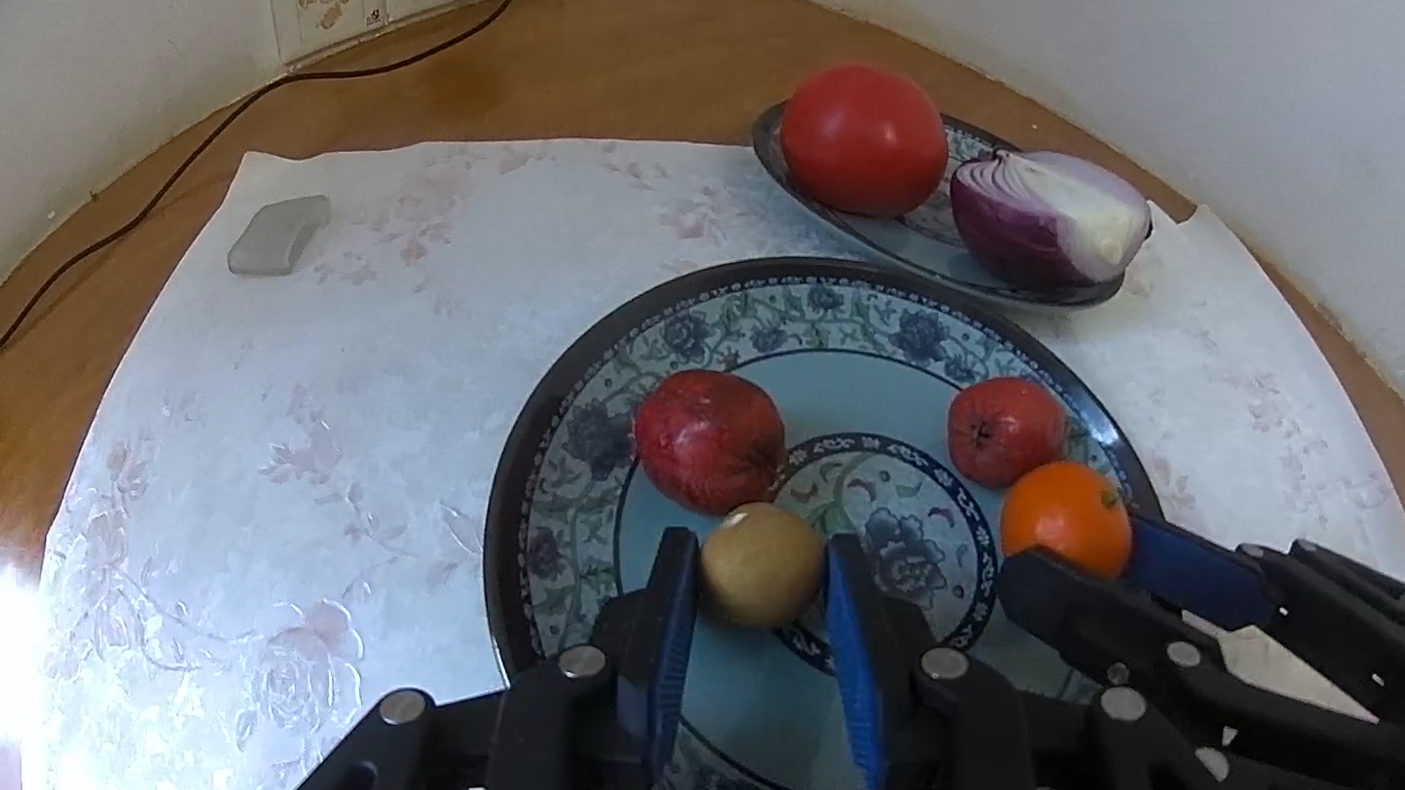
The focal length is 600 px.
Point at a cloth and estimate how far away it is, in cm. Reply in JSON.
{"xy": [293, 414], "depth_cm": 13.5}
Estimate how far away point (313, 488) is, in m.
0.124
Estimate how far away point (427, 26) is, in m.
0.332
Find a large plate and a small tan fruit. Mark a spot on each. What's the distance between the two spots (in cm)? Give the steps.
Large plate: at (546, 472), depth ≈ 12.6 cm
Small tan fruit: at (762, 560), depth ≈ 11.0 cm
Gap in the image plane ≈ 5.0 cm
Depth gap = 12.6 − 11.0 = 1.6 cm
Total distance = √(gap in the image plane² + depth gap²) = √(5.0² + 1.6²) = 5.2 cm
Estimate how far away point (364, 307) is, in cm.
16.3
